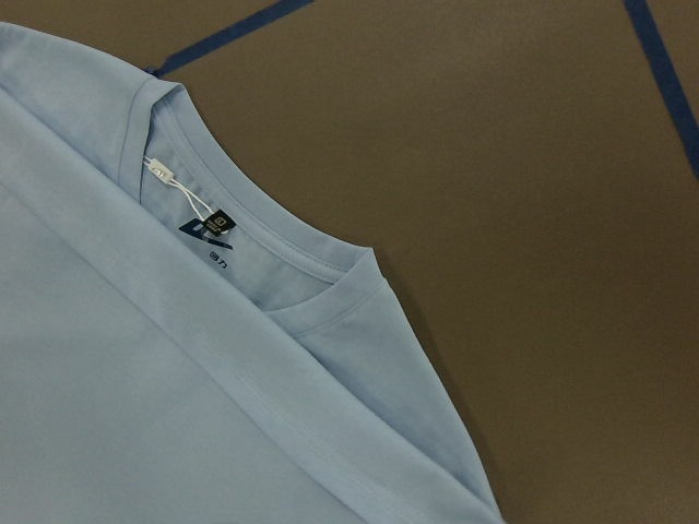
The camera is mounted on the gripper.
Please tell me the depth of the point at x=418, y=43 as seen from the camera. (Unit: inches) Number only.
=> 11.1
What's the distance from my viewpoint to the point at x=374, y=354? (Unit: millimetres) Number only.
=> 278
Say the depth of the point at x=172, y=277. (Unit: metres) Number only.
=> 0.307
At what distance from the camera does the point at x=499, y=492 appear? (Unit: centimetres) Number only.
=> 26.2
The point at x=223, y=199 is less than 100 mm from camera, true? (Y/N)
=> N.
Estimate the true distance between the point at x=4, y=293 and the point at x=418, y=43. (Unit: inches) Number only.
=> 12.2
